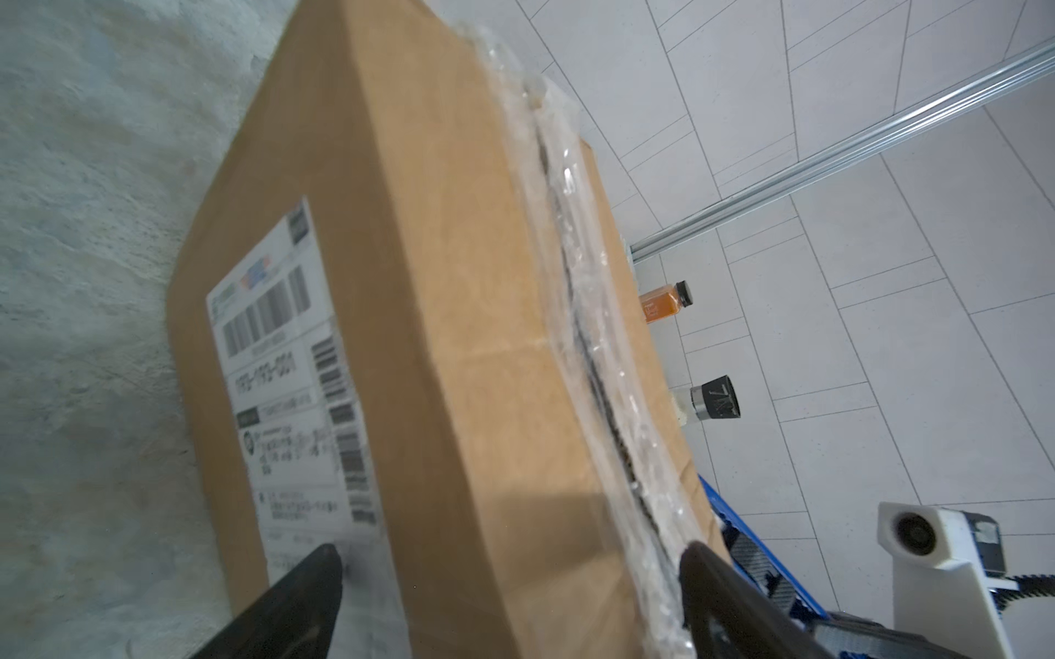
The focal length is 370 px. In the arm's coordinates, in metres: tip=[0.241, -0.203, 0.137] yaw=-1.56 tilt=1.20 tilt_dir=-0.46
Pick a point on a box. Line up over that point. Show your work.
Box: at (364, 355)
Where the gripper would land: (506, 564)
Error right in the image ≈ -0.049 m
Error up in the image ≈ 0.036 m
Image right, in the arm's axes = (cos(yaw), sin(yaw)) = (cos(-1.56), sin(-1.56)) = (0.011, -1.000)
Image up, in the arm's axes = (-sin(yaw), cos(yaw)) = (1.000, 0.011)
Move = error right × image right + error up × image up = -0.049 × (0.011, -1.000) + 0.036 × (1.000, 0.011) = (0.035, 0.049) m
Target = tip + move = (0.241, -0.203) + (0.035, 0.049) = (0.276, -0.154) m
Length of the move = √(0.035² + 0.049²) = 0.060 m
Already lined up (within 0.02 m)? 0.060 ≥ 0.02, so no
